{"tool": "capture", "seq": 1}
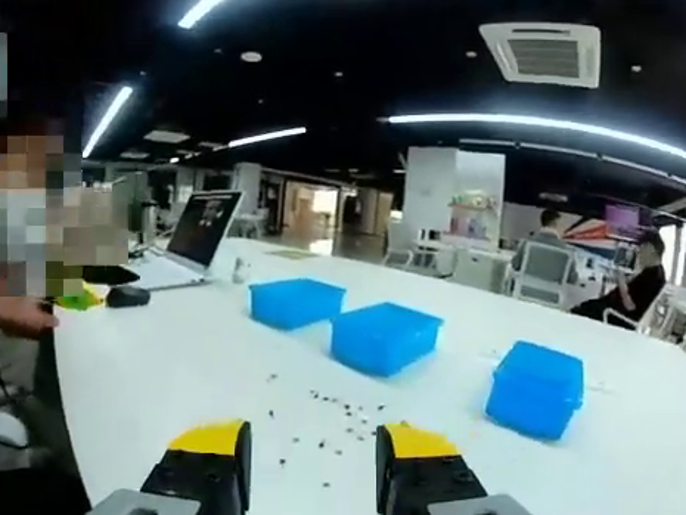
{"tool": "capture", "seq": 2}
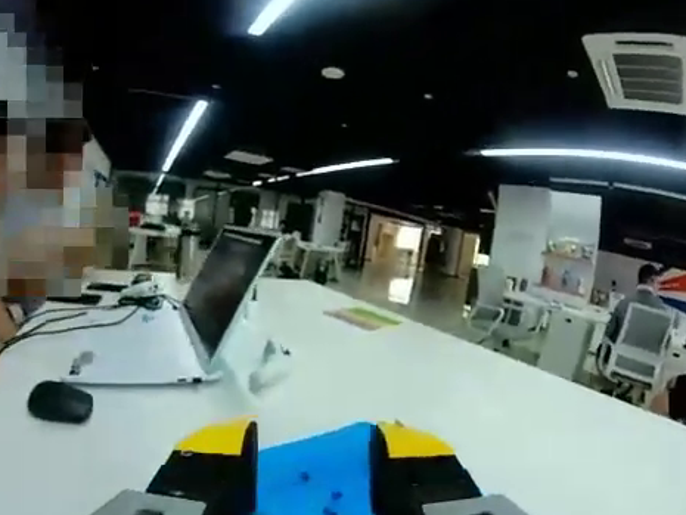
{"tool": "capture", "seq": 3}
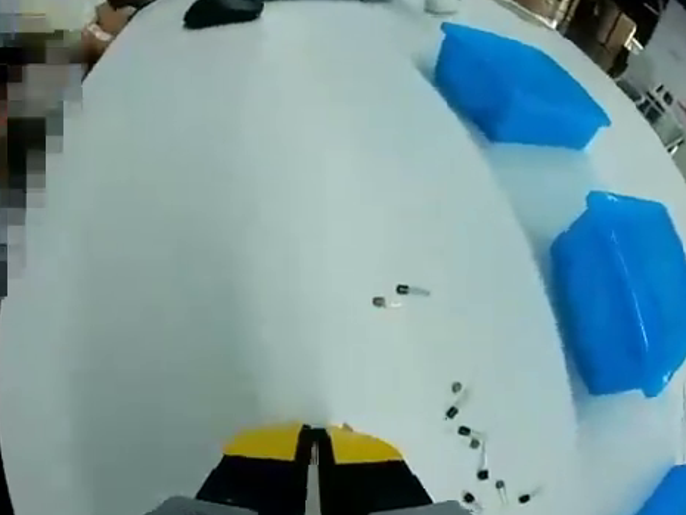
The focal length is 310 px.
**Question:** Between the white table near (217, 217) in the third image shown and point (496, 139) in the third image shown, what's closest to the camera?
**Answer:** the white table near (217, 217) in the third image shown

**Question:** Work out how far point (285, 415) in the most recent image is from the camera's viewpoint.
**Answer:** 117mm

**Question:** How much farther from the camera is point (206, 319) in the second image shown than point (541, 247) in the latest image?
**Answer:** 336mm

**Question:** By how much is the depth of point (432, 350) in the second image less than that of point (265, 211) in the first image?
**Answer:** 3953mm

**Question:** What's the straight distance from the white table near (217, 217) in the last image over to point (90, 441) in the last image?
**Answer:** 136mm

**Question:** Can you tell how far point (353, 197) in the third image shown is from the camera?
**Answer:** 170mm

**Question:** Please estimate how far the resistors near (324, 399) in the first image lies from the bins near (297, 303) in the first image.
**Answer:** 221mm

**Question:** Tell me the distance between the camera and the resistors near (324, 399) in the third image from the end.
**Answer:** 321mm

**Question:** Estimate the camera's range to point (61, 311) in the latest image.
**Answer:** 117mm

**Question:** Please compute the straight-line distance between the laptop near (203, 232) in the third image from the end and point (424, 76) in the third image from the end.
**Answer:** 3008mm

